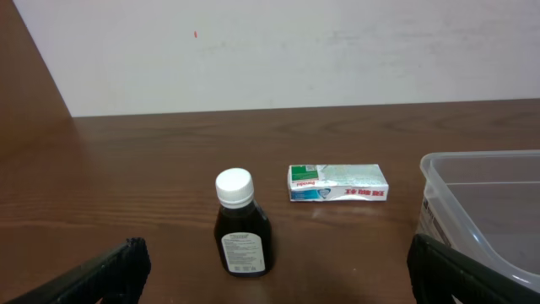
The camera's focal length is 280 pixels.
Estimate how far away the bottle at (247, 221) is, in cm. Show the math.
Real size ≈ 4.7 cm
Opposite edges: (216, 224), (268, 220)
Size in the image = √((268 − 216)² + (224 − 220)²) = 52 px
Distance = focal length × real size / size in the image = 280 × 4.7 / 52 = 25.3 cm
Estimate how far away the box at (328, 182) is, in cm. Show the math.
Real size ≈ 12.0 cm
Opposite edges: (288, 182), (386, 182)
Size in the image = 386 − 288 = 98 px
Distance = focal length × real size / size in the image = 280 × 12.0 / 98 = 34.3 cm
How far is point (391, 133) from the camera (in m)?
0.482
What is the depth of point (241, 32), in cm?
52.6
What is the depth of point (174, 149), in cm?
49.1
